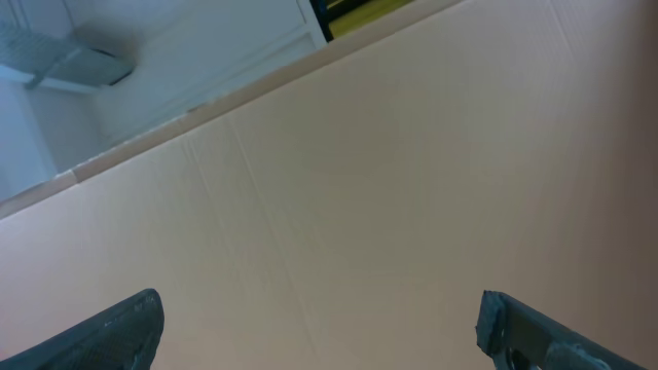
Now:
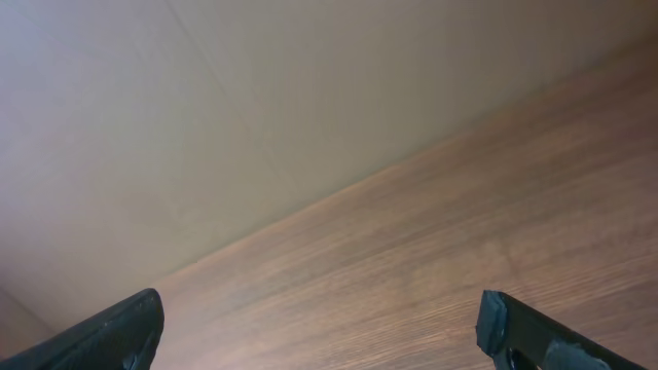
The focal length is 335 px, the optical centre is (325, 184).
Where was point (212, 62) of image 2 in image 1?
[311, 332]
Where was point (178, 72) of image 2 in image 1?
[277, 332]
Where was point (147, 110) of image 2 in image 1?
[236, 356]
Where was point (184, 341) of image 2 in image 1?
out of view
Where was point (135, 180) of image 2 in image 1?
out of view
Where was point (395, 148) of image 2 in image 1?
out of view
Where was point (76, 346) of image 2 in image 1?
on the gripper
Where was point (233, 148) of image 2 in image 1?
out of view
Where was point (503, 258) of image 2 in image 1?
out of view
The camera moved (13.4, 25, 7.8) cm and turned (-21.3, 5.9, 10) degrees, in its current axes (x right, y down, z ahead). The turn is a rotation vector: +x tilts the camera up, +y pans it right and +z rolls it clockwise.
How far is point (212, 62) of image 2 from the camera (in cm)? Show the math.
In image 1: (311, 332)
Lens distortion: small
Without the rotation = (311, 332) rotated by (21.3, -5.9, -10) degrees = (292, 203)
Disparity in y = 203 - 62 = 141 px
Pixels from centre = 203 - 184 = 19 px
Depth = (focal length * move down - pixels from centre * move ahead) / disparity = (335 * 25 - 19 * 7.8) / 141 = (8375 - 148.2) / 141 = 8226.8 / 141 = 58.3 cm
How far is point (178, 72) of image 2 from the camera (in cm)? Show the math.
In image 1: (277, 332)
Lens distortion: small
Without the rotation = (277, 332) rotated by (21.3, -5.9, -10) degrees = (261, 209)
Disparity in y = 209 - 72 = 137 px
Pixels from centre = 209 - 184 = 25 px
Depth = (focal length * move down - pixels from centre * move ahead) / disparity = (335 * 25 - 25 * 7.8) / 137 = (8375 - 195) / 137 = 8180 / 137 = 59.7 cm
